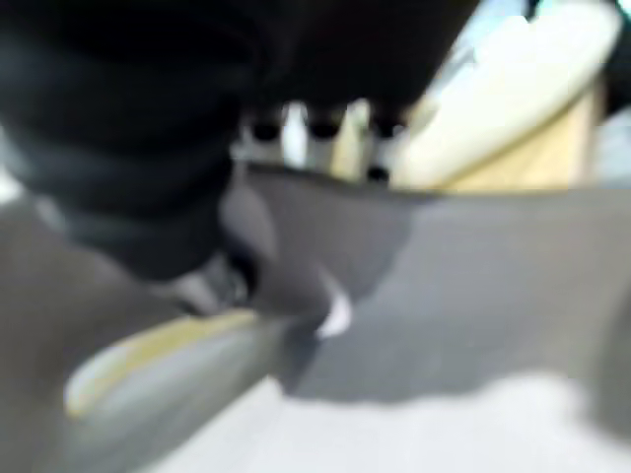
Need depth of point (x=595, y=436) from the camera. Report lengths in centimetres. ~7.3 cm.
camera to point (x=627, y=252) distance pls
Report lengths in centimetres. ~9.2 cm.
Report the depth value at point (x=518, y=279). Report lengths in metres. ~0.099 m.
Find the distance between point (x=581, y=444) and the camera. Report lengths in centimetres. ~7.2 cm.
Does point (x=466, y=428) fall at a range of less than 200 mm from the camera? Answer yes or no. Yes.
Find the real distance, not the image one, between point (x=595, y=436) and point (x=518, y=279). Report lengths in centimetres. ~4.4 cm.
